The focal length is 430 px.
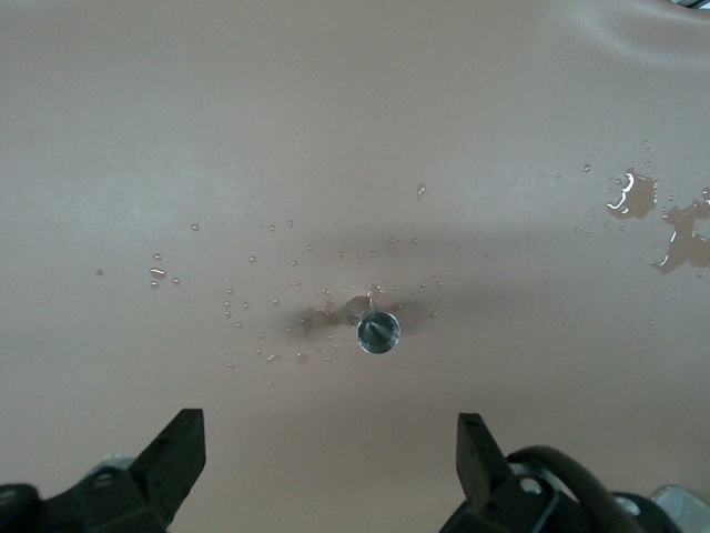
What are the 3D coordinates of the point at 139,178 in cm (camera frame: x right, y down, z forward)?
(-26.5, -11.2, 51.7)

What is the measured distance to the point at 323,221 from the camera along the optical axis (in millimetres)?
557

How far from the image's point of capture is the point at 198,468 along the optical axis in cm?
14.6

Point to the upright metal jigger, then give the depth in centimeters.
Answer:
(377, 330), 47.3 centimeters

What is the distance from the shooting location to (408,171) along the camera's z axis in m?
0.565

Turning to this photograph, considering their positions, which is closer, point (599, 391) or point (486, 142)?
point (486, 142)

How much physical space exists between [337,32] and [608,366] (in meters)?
0.610

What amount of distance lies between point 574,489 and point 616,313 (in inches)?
20.35

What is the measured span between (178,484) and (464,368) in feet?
1.734

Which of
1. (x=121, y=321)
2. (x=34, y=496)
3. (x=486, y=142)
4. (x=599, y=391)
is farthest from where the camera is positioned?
(x=599, y=391)

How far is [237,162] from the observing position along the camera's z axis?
53.2 cm

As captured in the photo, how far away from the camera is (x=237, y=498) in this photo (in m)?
0.587

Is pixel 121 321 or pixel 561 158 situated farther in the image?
pixel 561 158

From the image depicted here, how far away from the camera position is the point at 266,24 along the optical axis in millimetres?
517

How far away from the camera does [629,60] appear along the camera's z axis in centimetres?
59.0

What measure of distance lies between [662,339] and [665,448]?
0.591 feet

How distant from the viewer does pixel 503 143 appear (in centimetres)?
57.9

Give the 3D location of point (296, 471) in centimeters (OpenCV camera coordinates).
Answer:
(-8.6, 27.8, 59.5)
